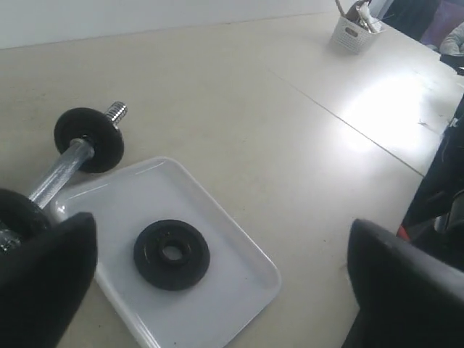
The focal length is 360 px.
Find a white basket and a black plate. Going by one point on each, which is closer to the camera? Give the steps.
White basket: pixel (356, 28), depth ~ 121.8 cm
Black plate: pixel (172, 254), depth ~ 43.2 cm
Compare the depths: 43.2 < 121.8
Answer: black plate
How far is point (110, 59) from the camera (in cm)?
72.6
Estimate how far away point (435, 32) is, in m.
2.101
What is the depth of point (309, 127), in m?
0.771
